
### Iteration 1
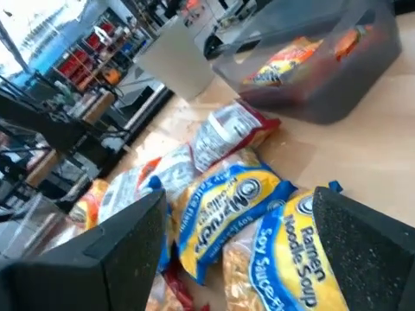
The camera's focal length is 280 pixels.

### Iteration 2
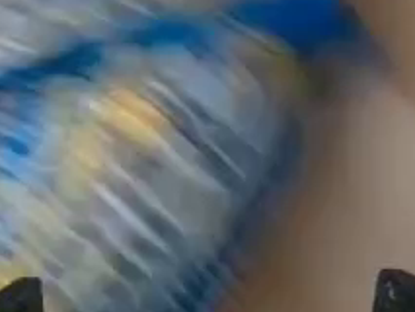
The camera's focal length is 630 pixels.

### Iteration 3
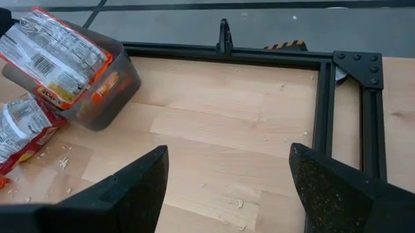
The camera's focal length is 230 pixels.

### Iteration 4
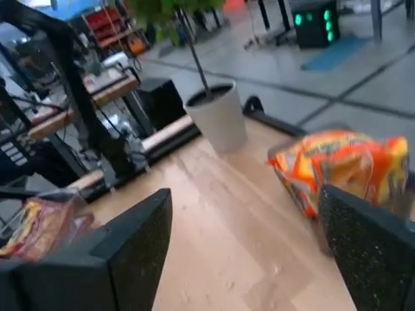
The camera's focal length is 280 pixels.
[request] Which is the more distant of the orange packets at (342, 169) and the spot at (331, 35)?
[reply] the spot at (331, 35)
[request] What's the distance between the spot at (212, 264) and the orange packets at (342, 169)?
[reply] about 25.4 cm
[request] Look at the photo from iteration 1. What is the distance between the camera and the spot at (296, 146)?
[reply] about 30.1 cm
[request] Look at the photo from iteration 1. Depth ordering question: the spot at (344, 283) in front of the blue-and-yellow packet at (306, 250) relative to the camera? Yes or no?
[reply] yes
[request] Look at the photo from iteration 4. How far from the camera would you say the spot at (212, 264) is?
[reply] about 44.3 cm
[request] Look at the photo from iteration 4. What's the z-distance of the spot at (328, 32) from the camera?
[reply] about 359.8 cm
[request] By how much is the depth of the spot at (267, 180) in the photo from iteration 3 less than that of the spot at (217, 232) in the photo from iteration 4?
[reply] 20.5 cm
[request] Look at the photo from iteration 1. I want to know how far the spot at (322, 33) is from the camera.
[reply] about 38.7 cm
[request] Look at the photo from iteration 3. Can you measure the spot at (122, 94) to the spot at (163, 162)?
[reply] about 32.1 cm
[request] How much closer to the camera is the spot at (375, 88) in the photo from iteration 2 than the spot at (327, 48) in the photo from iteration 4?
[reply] 341.3 cm
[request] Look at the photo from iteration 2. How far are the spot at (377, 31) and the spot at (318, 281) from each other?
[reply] about 6.5 cm
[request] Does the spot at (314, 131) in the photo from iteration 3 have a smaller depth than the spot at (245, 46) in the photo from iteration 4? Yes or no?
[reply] yes
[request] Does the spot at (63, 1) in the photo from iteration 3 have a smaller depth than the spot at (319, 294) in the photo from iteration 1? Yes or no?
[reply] no
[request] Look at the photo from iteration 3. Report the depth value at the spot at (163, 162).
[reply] about 9.5 cm
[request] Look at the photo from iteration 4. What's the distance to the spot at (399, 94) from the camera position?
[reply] about 217.1 cm
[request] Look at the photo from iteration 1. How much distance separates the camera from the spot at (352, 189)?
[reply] about 22.3 cm
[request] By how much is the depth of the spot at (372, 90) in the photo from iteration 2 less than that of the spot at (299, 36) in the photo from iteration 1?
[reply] 24.0 cm
